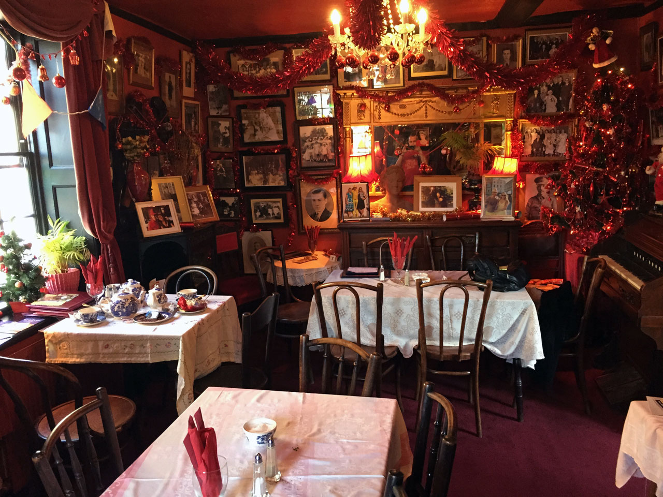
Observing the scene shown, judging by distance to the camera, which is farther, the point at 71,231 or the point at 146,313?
the point at 71,231

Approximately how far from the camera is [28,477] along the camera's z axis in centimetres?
290

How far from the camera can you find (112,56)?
396cm

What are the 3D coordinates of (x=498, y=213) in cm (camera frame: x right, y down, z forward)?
(165, -35, 514)

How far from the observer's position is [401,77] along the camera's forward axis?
5.55 m

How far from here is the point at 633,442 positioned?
2053mm

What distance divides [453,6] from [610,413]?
3646 millimetres

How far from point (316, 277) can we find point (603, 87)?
316cm

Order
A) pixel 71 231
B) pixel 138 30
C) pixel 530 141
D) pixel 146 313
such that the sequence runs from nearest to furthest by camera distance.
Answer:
pixel 146 313 → pixel 71 231 → pixel 138 30 → pixel 530 141

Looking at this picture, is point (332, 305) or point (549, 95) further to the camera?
point (549, 95)

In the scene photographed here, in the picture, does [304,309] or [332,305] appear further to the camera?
[304,309]

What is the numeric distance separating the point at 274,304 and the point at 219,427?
105 cm

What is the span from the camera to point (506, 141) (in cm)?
549

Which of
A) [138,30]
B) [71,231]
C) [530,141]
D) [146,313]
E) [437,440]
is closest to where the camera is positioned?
[437,440]

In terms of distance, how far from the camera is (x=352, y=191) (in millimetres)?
5371

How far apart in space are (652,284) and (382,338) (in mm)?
1644

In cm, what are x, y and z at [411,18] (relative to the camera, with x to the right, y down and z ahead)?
(58, -169, 379)

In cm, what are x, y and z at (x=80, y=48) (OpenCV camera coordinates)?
(-170, -136, 351)

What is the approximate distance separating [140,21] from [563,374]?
185 inches

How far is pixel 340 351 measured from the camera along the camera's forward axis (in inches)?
139

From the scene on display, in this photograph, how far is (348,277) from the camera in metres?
4.06

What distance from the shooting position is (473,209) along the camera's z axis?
5.55m

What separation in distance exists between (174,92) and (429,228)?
2.90 meters
